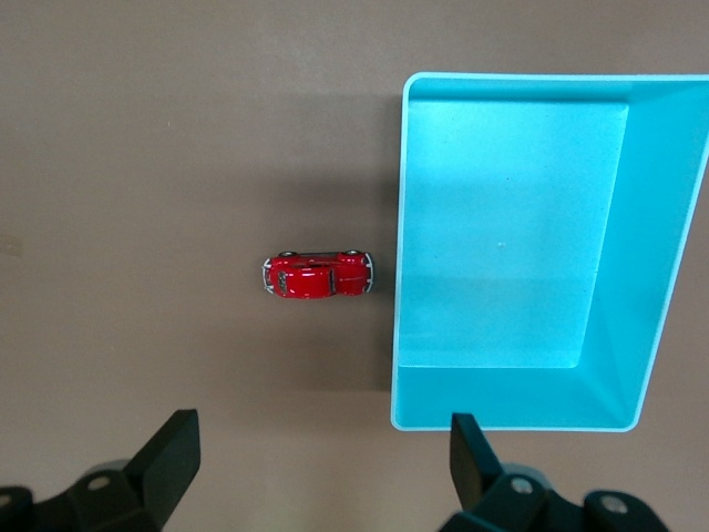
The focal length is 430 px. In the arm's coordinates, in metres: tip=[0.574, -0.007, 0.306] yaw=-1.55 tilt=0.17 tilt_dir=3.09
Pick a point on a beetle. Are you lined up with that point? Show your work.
Beetle: pixel (318, 276)
Where the gripper would land: (347, 241)
Gap right in the picture ≈ -0.029 m
Gap up in the picture ≈ -0.026 m
Picture right, in the arm's axes = (cos(yaw), sin(yaw)) = (cos(-1.55), sin(-1.55)) = (0.021, -1.000)
Picture up, in the arm's axes = (-sin(yaw), cos(yaw)) = (1.000, 0.021)
Move = gap right · picture right + gap up · picture up = -0.029 · (0.021, -1.000) + (-0.026) · (1.000, 0.021) = (-0.027, 0.028) m
Goal = tip + move = (0.574, -0.007) + (-0.027, 0.028) = (0.547, 0.021) m
Length of the move = √((-0.027)² + 0.028²) = 0.039 m
Lined up (within 0.02 m)? 0.039 ≥ 0.02, so no
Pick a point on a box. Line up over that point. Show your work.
Box: pixel (654, 278)
Where the gripper would land: (347, 241)
Gap right in the picture ≈ 0.280 m
Gap up in the picture ≈ -0.019 m
Picture right, in the arm's axes = (cos(yaw), sin(yaw)) = (cos(-1.55), sin(-1.55)) = (0.021, -1.000)
Picture up, in the arm's axes = (-sin(yaw), cos(yaw)) = (1.000, 0.021)
Move = gap right · picture right + gap up · picture up = 0.280 · (0.021, -1.000) + (-0.019) · (1.000, 0.021) = (-0.013, -0.280) m
Goal = tip + move = (0.574, -0.007) + (-0.013, -0.280) = (0.561, -0.287) m
Length of the move = √((-0.013)² + (-0.280)²) = 0.280 m
Already lined up (within 0.02 m)? 0.280 ≥ 0.02, so no
